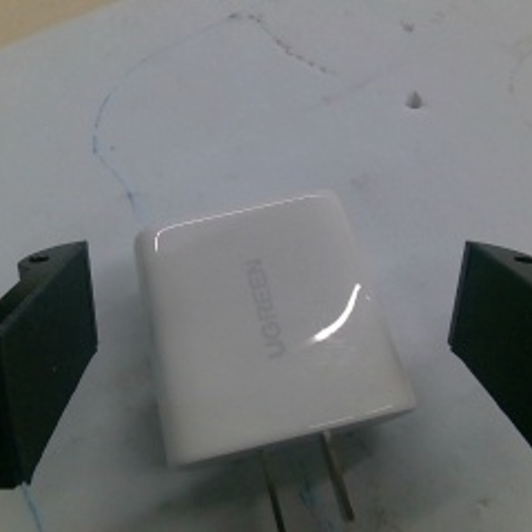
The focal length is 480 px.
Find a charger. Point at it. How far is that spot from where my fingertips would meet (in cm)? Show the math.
Where the fingertips would meet: at (271, 298), depth ≈ 11.4 cm
Charger: at (278, 371), depth ≈ 9.0 cm
Ahead = object depth − fingertip depth = 9.0 − 11.4 = -2.4 cm
Right of the fingertips ≈ -0.1 cm
Down from the fingertips ≈ 1.2 cm
Total distance = √(ahead² + right² + down²) = √((-2.4)² + (-0.1)² + 1.2²) = 2.7 cm
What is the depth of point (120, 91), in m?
0.154
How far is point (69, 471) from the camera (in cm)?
10.7
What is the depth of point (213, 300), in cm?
9.6
